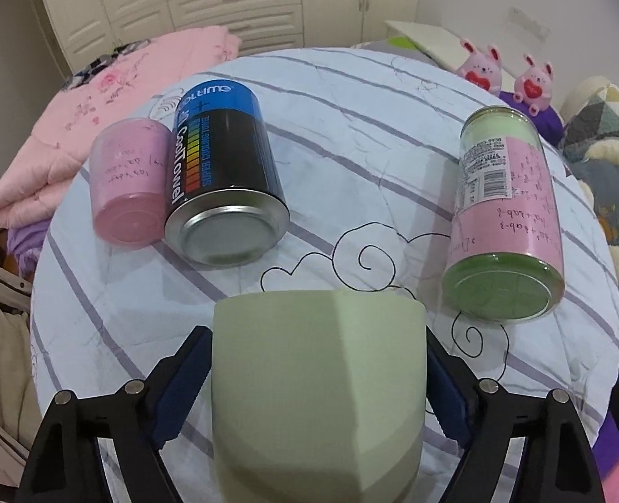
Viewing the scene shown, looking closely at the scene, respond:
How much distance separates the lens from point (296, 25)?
1356mm

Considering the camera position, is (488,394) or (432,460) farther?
(432,460)

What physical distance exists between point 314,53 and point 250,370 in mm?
373

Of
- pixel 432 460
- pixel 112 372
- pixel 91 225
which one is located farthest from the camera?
pixel 91 225

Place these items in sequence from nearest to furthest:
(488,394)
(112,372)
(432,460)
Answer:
(488,394) → (432,460) → (112,372)

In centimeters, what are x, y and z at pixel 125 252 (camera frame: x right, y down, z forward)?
(-13.0, 0.1, 16.8)

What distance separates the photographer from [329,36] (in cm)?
147.1

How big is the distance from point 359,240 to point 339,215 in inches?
0.86

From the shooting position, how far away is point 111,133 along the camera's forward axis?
5.57 inches

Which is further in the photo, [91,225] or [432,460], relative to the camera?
[91,225]

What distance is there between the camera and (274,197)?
0.13 meters

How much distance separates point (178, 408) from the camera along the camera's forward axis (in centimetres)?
7.2

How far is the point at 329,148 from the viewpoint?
0.676 ft

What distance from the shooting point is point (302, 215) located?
0.18 m

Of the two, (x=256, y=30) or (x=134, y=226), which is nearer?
(x=134, y=226)

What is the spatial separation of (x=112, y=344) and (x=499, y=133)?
0.891ft

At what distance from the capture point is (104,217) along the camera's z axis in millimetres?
133

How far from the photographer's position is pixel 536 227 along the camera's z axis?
0.09 metres

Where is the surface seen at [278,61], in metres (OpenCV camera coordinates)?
(-0.039, -0.236, 0.290)

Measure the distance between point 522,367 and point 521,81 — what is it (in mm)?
793

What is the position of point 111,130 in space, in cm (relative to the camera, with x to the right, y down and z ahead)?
(-13.4, -8.2, 14.2)

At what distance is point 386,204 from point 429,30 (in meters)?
1.61

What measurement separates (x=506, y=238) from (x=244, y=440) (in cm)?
12.2
